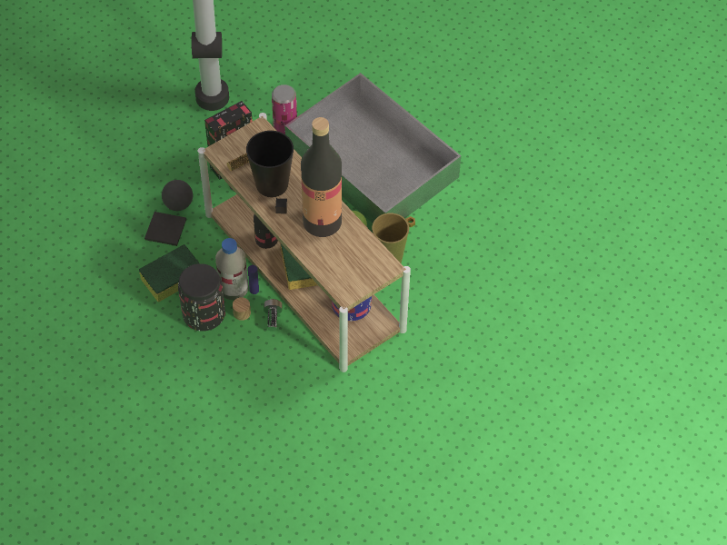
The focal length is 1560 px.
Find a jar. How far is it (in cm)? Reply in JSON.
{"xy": [201, 297], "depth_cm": 306.7}
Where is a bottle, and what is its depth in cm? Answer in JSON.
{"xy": [232, 270], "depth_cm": 312.3}
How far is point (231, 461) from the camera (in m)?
3.009
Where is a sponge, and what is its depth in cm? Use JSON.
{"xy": [166, 272], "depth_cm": 320.7}
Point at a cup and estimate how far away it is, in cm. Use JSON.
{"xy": [392, 232], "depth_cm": 324.3}
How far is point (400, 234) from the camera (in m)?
3.234
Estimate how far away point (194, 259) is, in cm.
322.6
